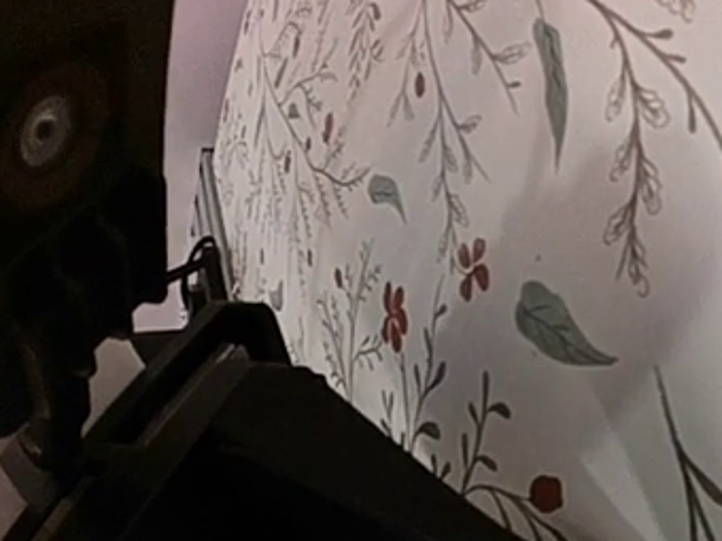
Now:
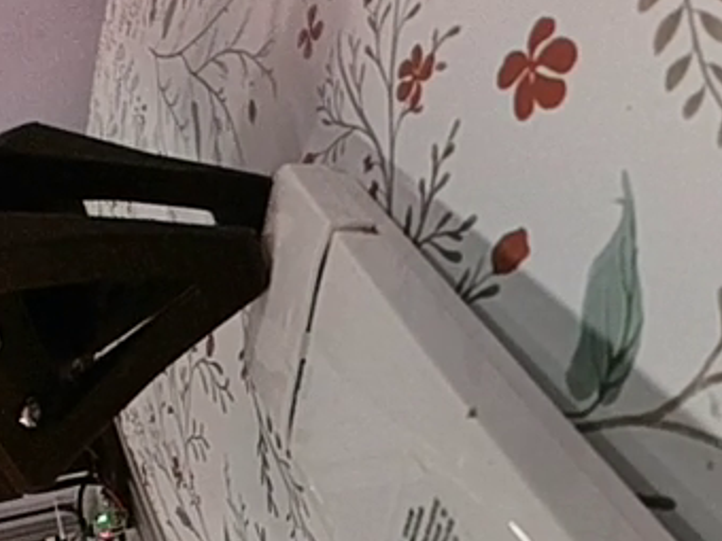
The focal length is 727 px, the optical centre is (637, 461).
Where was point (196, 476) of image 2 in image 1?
out of view
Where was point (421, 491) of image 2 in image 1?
out of view
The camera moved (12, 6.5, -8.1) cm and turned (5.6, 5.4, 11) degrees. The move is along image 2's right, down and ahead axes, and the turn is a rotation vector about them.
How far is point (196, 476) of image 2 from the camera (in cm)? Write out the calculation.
In image 1: out of view, so can't triangulate
Depth ~ 25.9 cm
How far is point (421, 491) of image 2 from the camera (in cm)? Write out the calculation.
In image 1: out of view, so can't triangulate
Depth ~ 9.9 cm
